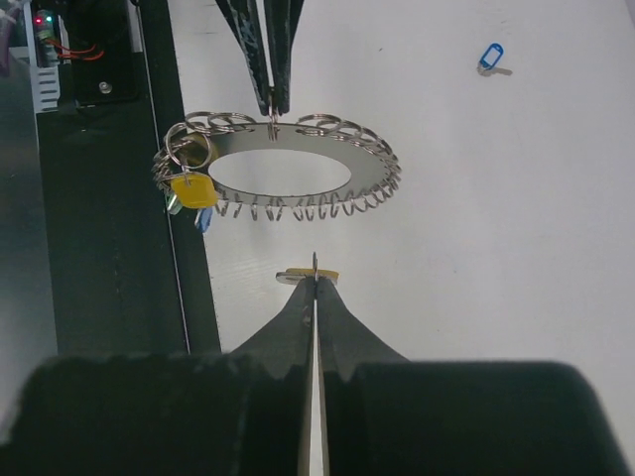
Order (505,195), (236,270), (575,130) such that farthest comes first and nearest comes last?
(575,130) > (505,195) > (236,270)

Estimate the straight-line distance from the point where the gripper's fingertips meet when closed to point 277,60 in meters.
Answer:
0.090

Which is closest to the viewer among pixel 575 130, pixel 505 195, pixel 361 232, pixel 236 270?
pixel 236 270

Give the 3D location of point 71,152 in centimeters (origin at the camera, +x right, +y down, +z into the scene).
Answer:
(-28.3, -10.4, 44.0)

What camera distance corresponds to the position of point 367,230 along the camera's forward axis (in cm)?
48.5

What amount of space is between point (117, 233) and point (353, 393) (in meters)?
0.457

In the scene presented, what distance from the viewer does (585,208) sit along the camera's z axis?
21.25 inches

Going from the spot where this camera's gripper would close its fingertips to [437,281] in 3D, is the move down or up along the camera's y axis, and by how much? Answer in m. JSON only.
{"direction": "down", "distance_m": 0.030}

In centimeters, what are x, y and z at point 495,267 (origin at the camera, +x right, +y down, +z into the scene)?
(23.1, 3.2, 50.4)

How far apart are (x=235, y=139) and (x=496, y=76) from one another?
506 millimetres

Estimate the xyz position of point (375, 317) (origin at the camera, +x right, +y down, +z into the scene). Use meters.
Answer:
(0.069, 0.090, 0.469)

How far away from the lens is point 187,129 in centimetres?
19.1

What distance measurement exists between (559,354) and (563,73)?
0.408m

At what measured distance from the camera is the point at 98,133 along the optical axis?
0.448m

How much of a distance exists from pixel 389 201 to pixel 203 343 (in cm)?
28.2

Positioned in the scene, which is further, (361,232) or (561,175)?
(561,175)

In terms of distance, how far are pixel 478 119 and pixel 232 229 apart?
0.369m

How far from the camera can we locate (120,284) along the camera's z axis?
42.5 centimetres

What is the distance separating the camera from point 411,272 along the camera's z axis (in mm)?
485

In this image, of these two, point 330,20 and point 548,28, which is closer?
point 330,20

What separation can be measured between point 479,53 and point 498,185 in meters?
0.200

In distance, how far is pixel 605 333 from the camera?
0.514 meters

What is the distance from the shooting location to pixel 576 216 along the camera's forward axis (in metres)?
0.536

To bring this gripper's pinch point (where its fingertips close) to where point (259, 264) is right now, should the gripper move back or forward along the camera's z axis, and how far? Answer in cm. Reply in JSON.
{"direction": "forward", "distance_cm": 30.8}

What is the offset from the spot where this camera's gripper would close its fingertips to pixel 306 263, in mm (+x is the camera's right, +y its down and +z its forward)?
(-14, 7, 317)

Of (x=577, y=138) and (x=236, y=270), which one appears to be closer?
(x=236, y=270)

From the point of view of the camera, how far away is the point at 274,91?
160mm
